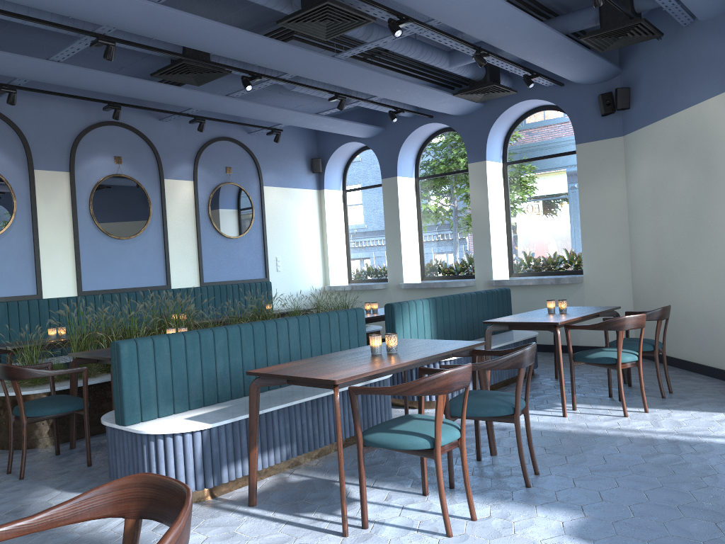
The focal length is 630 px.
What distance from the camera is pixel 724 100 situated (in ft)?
18.8

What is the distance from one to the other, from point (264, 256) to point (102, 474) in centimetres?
599

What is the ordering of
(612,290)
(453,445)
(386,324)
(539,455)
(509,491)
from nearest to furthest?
(453,445), (509,491), (539,455), (386,324), (612,290)

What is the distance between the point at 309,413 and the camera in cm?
422

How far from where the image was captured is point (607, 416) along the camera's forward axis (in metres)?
4.94

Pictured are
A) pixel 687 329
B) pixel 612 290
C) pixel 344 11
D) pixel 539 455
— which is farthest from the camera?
pixel 612 290

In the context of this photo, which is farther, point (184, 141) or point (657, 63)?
point (184, 141)

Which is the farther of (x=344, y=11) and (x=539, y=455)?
(x=344, y=11)

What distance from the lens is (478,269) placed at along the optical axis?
9.03 m

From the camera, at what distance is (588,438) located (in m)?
4.39

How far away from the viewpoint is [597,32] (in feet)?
19.8

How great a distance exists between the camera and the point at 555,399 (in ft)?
18.4

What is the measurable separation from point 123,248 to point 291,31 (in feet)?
11.9

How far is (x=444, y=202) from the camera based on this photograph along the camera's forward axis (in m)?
9.95

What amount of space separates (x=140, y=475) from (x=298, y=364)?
1.99 m

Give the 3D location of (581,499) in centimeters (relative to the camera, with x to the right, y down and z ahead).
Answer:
(116, 120, 331)

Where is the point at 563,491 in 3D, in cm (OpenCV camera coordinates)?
(110, 120, 344)

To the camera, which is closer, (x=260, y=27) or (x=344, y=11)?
(x=344, y=11)

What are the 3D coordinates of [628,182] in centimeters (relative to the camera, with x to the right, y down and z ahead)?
(321, -108, 758)

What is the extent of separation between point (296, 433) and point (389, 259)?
20.2 ft

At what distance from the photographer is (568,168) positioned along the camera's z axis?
28.2 feet

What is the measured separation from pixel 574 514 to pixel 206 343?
7.91ft

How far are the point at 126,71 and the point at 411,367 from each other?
6030 millimetres
